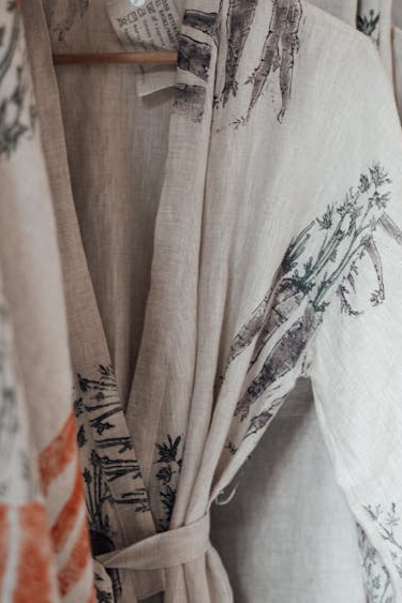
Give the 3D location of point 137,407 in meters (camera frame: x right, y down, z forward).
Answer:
(-0.05, 0.08, 0.60)

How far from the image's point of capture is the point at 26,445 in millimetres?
317

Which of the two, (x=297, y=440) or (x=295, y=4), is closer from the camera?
(x=295, y=4)

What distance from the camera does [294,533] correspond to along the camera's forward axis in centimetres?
71

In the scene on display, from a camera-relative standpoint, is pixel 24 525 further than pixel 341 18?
No

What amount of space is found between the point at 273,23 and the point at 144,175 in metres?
0.16

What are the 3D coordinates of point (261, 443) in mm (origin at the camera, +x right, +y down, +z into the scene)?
(56, 133, 725)

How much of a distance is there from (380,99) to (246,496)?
1.24 feet

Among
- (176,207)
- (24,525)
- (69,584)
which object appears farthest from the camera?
(176,207)

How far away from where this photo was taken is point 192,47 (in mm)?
577

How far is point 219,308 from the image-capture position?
595 mm

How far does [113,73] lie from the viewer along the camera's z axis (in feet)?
2.07

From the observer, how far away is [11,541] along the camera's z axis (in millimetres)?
319

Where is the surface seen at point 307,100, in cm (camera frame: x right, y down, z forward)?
(8, -16, 61)

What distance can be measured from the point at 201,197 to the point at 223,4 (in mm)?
149

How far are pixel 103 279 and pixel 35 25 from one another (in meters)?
0.20

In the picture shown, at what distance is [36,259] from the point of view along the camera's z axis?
0.34 metres

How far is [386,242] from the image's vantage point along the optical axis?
1.98ft

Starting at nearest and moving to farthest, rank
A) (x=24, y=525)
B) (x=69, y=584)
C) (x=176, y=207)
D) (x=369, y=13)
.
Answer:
(x=24, y=525) → (x=69, y=584) → (x=176, y=207) → (x=369, y=13)

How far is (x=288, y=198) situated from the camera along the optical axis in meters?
0.61

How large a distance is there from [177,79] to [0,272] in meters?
0.31

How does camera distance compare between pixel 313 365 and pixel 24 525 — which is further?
pixel 313 365

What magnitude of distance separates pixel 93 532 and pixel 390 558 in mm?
237
